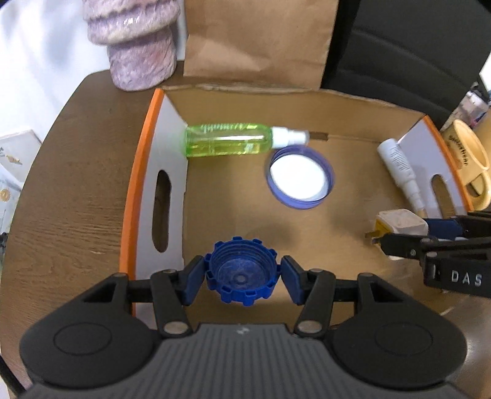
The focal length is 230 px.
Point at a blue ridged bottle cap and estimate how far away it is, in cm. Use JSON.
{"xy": [241, 276], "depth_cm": 15.0}
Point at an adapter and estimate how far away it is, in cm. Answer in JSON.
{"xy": [399, 226], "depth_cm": 16.3}
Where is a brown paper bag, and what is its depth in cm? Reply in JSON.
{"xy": [258, 40], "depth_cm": 25.0}
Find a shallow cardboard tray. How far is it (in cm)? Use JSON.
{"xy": [140, 172], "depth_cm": 14.7}
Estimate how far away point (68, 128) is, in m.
0.25
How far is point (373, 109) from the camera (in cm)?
22.1
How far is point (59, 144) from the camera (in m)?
0.24
